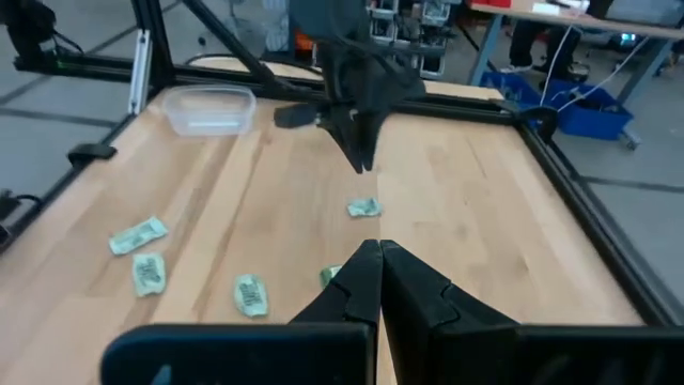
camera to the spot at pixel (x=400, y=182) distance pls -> Estimated at 0.533 m.
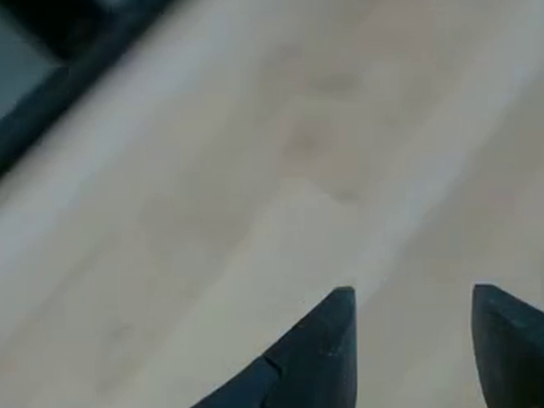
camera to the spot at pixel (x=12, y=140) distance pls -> Estimated at 0.452 m.
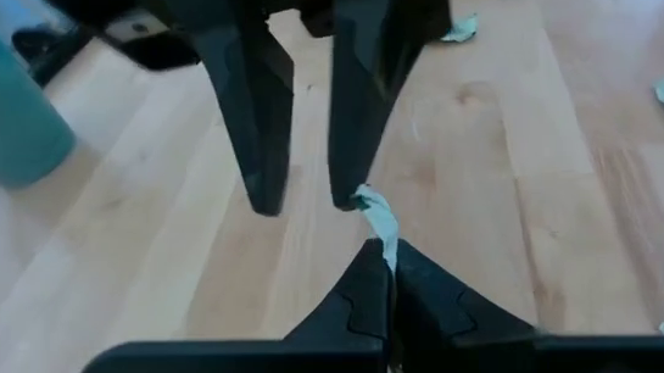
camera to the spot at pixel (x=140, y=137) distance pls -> Estimated at 0.350 m.
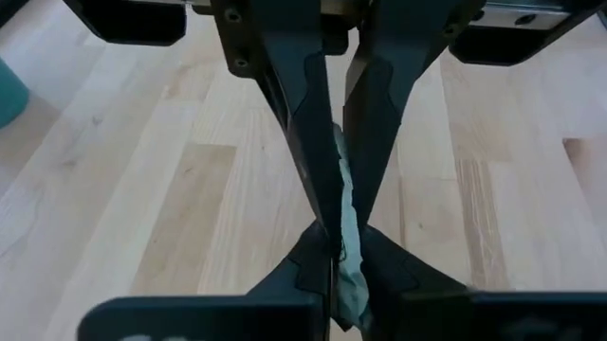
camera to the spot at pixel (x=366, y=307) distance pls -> Estimated at 0.076 m.
